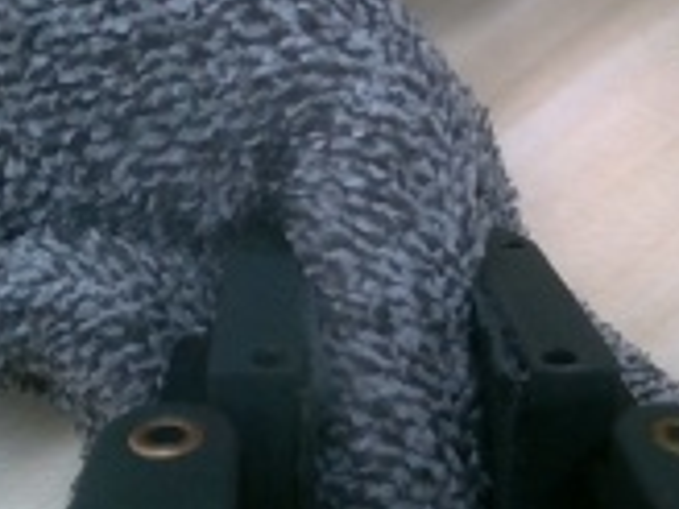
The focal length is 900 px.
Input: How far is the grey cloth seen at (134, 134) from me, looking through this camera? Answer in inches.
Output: Approx. 3 inches.
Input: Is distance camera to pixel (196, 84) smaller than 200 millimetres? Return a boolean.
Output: True
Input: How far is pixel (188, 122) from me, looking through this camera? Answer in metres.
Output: Approx. 0.08 metres.
